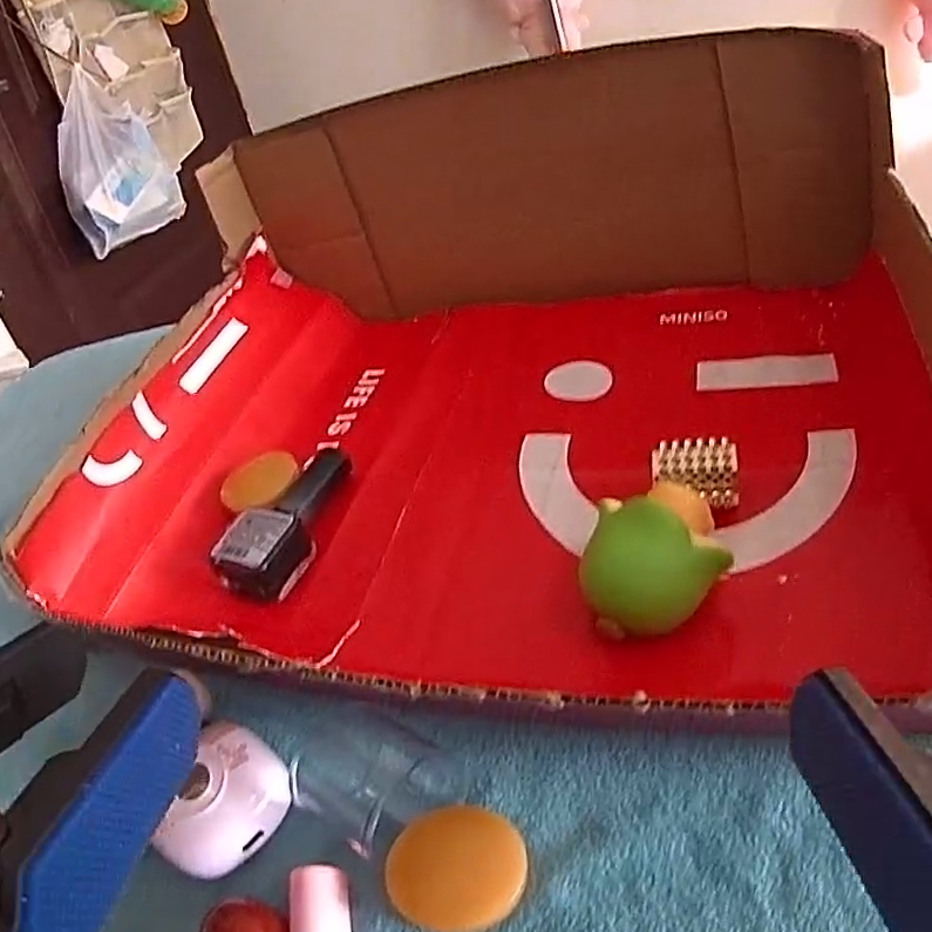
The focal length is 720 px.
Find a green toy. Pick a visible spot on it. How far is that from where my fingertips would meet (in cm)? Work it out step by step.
Where the fingertips would meet: at (497, 668), depth ~ 12.9 cm
Green toy: at (648, 573), depth ~ 20.5 cm
Forward = object depth - fingertip depth = 20.5 - 12.9 = 7.6 cm
Right of the fingertips ~ 4.5 cm
Down from the fingertips ~ -0.6 cm
Distance = sqrt(forward**2 + right**2 + down**2) = sqrt(7.6**2 + 4.5**2 + (-0.6)**2) = 8.9 cm
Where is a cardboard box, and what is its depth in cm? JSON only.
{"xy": [694, 171], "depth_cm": 32.5}
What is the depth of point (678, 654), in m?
0.212
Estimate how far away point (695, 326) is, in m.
0.350
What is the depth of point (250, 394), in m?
0.367
